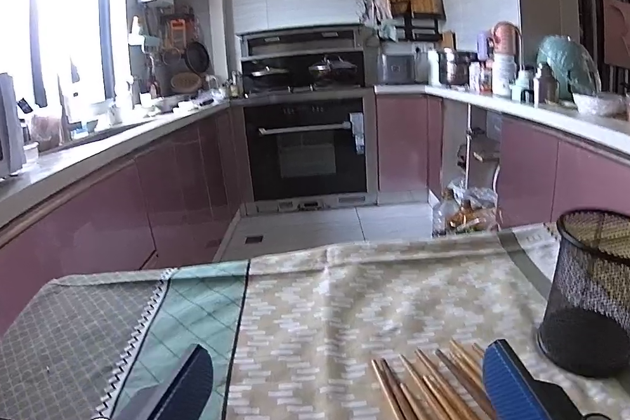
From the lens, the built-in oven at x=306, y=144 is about 243 centimeters away.
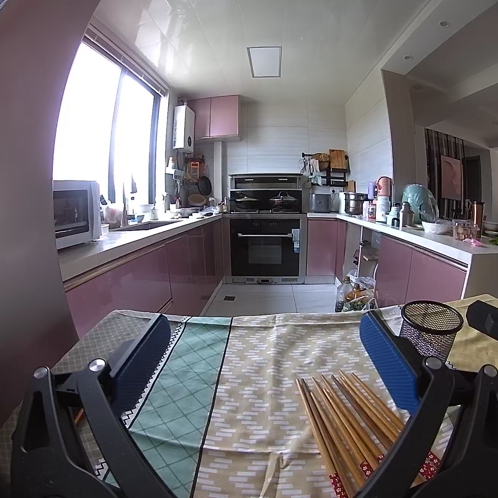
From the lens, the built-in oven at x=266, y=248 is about 256 centimeters away.
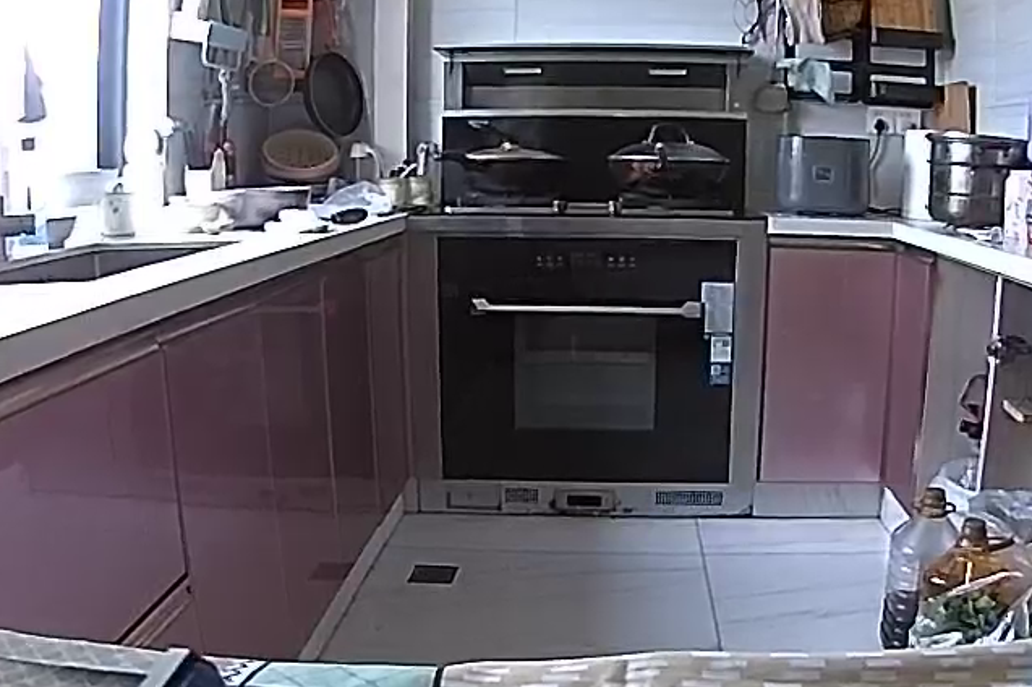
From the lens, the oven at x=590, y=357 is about 255 centimeters away.
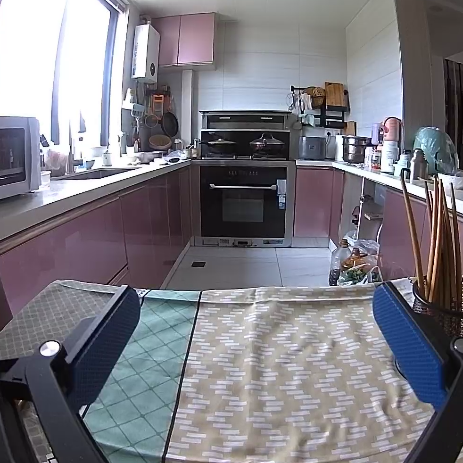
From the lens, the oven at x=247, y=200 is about 255 centimeters away.
